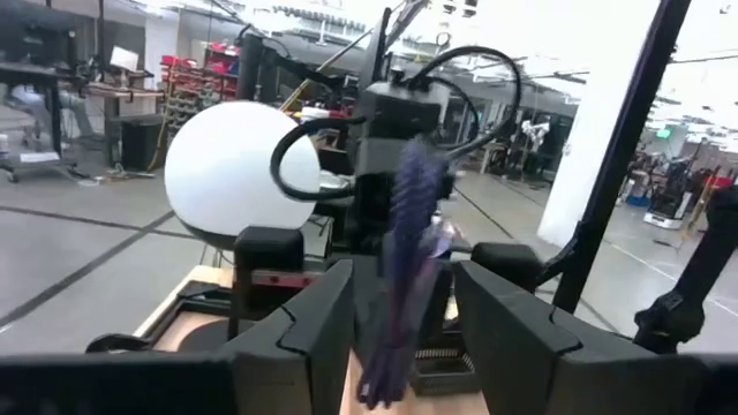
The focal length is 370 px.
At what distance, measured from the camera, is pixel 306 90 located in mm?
1268

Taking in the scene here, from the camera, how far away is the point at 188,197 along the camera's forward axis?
46.5cm

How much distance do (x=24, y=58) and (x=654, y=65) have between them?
169.80 inches

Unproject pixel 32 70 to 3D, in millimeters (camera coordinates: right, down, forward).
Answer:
(-2856, -1179, 3113)

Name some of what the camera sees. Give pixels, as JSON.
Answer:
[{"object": "blurred purple strand", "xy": [403, 265]}]

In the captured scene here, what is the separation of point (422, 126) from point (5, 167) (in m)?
4.340

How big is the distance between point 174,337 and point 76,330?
1639 mm

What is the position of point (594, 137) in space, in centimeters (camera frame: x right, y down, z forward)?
(214.2, -70.6, 357.5)

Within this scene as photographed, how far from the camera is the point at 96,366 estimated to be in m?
0.035

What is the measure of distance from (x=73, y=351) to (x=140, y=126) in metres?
2.841

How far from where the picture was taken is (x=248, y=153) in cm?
47.5

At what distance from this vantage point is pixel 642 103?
618 mm

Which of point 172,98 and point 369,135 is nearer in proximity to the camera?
point 369,135

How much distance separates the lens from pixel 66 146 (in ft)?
11.731

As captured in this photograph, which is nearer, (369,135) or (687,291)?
(369,135)

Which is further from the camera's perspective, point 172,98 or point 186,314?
point 172,98

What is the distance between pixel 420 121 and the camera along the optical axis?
0.253m

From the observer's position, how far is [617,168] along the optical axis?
0.659m
